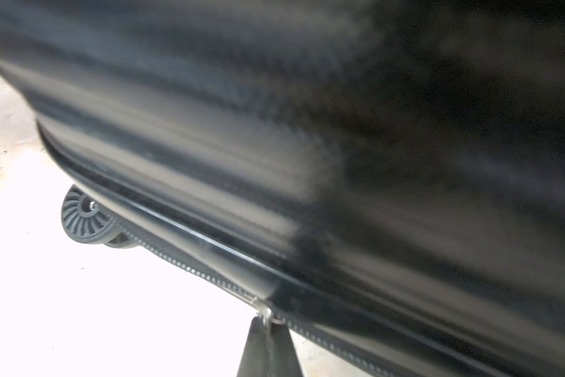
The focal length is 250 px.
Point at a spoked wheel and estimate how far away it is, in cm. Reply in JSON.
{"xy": [88, 226], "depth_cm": 17.9}
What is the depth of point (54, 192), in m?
0.24
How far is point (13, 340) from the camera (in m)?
0.18
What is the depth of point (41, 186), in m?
0.24
